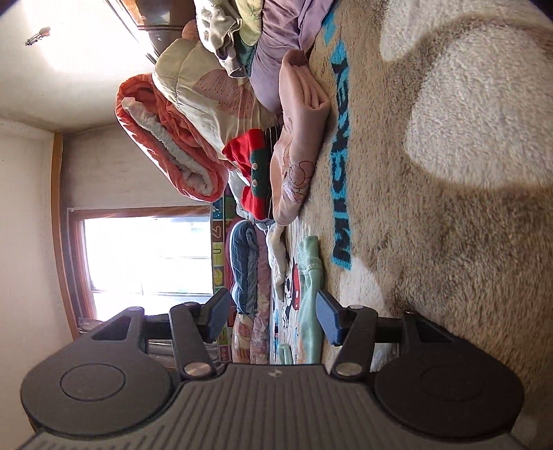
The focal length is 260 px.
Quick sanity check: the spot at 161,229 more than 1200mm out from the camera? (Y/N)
Y
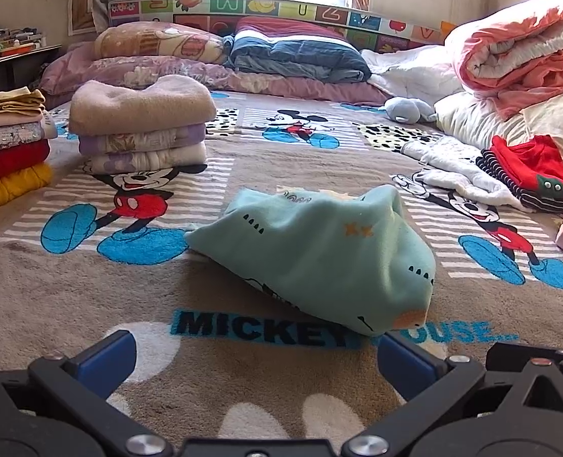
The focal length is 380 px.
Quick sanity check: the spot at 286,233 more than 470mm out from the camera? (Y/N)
N
